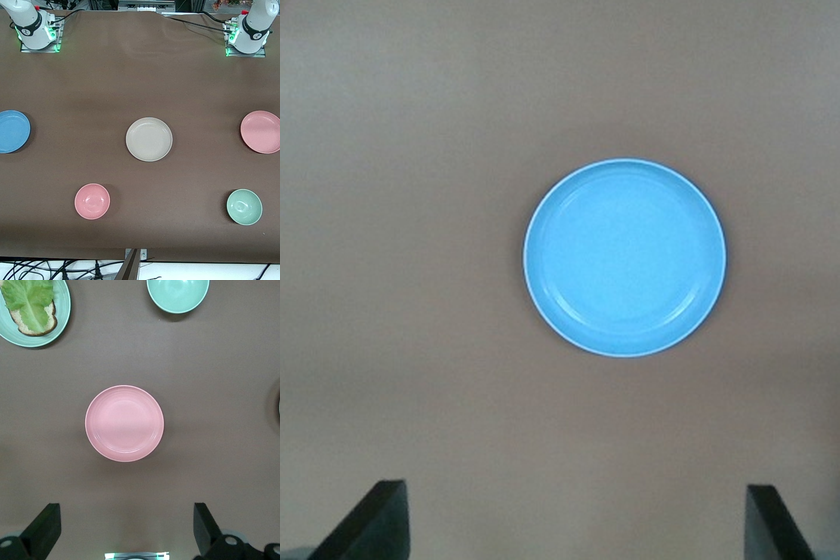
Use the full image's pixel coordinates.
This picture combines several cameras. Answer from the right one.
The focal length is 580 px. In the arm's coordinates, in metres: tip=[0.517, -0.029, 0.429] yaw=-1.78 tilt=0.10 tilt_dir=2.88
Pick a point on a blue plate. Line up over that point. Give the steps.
Blue plate: at (625, 258)
Where the gripper would land: (606, 258)
Gap right in the image ≈ 0.019 m
Gap up in the image ≈ -0.001 m
Image right, in the arm's axes = (cos(yaw), sin(yaw)) = (cos(-1.78), sin(-1.78)) = (-0.208, -0.978)
Image up, in the arm's axes = (-sin(yaw), cos(yaw)) = (0.978, -0.208)
Move = gap right × image right + gap up × image up = 0.019 × (-0.208, -0.978) + (-0.001) × (0.978, -0.208) = (-0.005, -0.018) m
New position = tip + move = (0.517, -0.029) + (-0.005, -0.018) = (0.512, -0.047) m
Distance to move = √((-0.005)² + (-0.018)²) = 0.019 m
Lined up to begin with (within 0.02 m)? 0.019 < 0.02, so yes
